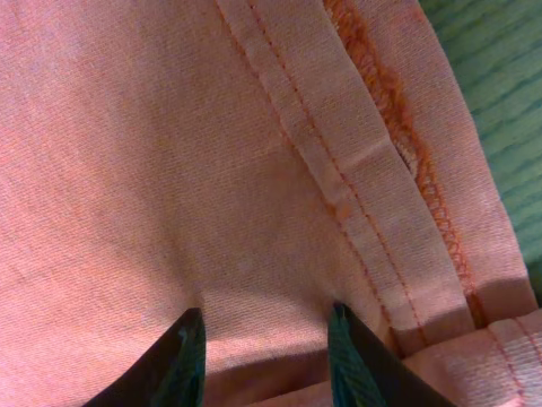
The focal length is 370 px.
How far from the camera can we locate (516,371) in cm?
8.1

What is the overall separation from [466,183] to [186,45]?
0.068 m

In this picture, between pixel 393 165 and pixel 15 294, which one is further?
pixel 15 294

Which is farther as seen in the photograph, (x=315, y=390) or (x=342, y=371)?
(x=315, y=390)

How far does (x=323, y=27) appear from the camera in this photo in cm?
7.5

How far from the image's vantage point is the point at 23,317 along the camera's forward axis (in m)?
0.104

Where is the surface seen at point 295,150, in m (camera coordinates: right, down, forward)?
(0.005, -0.012, 0.084)

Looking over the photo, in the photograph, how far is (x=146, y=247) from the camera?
9.4cm

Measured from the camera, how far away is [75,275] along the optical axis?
0.323 feet

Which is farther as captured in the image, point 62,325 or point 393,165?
point 62,325

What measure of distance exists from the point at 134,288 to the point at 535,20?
110 mm

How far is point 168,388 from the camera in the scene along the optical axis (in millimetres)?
62

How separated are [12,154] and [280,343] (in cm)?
8.4

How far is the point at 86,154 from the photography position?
0.288 ft

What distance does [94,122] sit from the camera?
85 millimetres

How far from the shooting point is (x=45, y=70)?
0.270ft

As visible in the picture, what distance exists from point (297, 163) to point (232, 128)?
0.056 feet

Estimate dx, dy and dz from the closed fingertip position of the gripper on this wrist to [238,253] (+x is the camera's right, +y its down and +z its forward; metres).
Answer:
(-0.006, -0.022, -0.003)

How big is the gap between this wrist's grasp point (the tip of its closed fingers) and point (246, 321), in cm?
0.6

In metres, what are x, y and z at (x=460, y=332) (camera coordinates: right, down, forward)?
(0.047, 0.032, 0.091)

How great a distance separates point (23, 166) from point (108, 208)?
2.4 centimetres

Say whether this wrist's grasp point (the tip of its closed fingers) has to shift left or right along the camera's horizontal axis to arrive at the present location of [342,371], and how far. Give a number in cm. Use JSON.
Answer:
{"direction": "right", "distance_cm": 1.7}

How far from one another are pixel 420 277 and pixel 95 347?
91 millimetres

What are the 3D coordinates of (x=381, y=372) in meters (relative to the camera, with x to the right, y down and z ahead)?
(0.019, 0.029, 0.062)
